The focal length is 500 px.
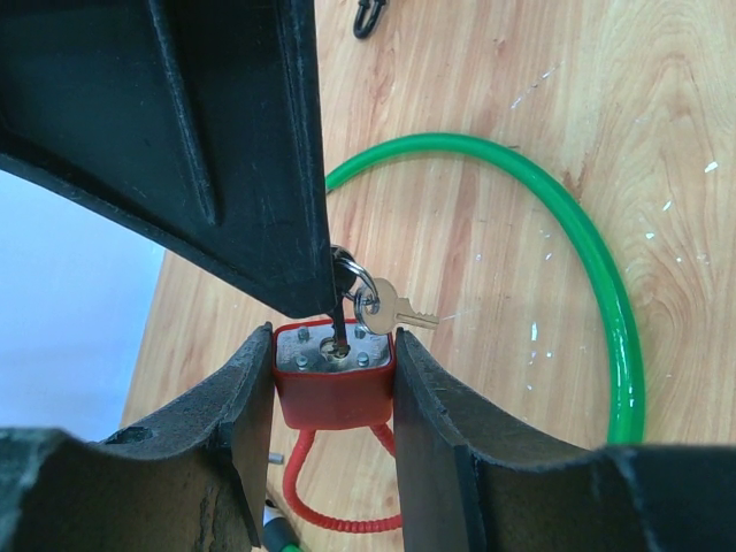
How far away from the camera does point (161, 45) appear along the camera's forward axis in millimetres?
80

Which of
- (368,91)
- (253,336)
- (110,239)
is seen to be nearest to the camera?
(253,336)

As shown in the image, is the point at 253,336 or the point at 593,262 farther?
the point at 593,262

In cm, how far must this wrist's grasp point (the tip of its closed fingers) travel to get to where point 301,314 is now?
3.1

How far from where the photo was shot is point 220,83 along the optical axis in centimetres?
8.8

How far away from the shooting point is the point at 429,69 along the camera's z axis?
0.348m

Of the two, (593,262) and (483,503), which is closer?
(483,503)

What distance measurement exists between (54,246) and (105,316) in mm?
99

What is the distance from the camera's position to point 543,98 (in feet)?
0.908

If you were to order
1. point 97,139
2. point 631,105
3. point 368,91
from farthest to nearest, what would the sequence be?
point 368,91
point 631,105
point 97,139

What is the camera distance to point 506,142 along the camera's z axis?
287mm

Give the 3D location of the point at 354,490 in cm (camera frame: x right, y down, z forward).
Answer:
(-0.8, 13.0, 29.9)

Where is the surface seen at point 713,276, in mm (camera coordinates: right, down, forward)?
(135, 0, 200)

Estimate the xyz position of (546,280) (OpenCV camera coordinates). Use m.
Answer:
(0.087, 0.002, 0.248)

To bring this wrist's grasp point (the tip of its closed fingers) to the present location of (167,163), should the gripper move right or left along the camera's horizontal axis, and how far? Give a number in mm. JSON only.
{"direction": "left", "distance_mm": 29}

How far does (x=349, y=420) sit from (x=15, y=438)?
11.3 centimetres

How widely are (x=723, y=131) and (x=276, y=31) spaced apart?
0.206 m

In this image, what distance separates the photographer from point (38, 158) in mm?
84

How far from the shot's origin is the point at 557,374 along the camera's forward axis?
23.3cm

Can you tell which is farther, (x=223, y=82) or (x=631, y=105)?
(x=631, y=105)

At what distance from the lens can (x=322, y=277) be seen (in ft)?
0.382

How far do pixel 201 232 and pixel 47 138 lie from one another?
0.032m

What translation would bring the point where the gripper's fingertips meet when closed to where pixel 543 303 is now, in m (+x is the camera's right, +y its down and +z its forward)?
(0.094, -0.006, 0.098)

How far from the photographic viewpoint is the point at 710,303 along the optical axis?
0.652ft

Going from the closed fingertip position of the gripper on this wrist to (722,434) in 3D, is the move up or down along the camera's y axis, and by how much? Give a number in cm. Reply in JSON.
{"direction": "down", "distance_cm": 3.9}

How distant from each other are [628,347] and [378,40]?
30.6 cm

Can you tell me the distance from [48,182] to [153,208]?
19 mm
